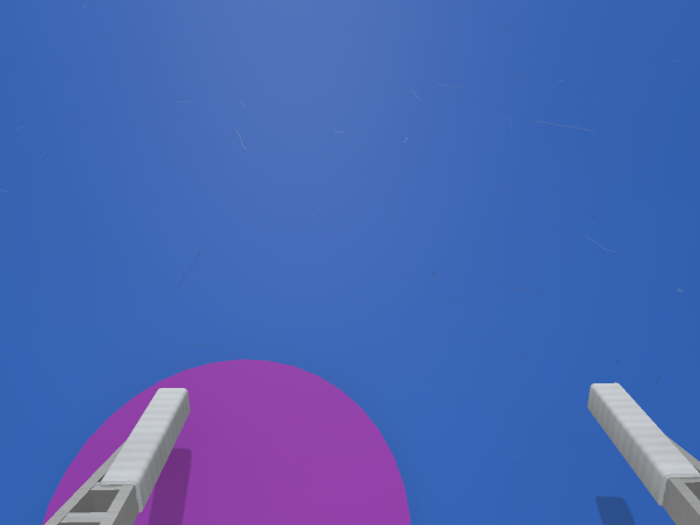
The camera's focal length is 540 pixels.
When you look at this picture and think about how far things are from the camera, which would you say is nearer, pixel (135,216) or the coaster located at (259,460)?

The coaster located at (259,460).

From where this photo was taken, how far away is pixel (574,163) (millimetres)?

219 millimetres.

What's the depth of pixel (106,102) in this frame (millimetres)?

231 millimetres.

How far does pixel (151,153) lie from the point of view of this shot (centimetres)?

21.4 centimetres.

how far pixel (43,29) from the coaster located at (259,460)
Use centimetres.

23.9 centimetres.

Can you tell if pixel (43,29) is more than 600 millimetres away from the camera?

Nope.

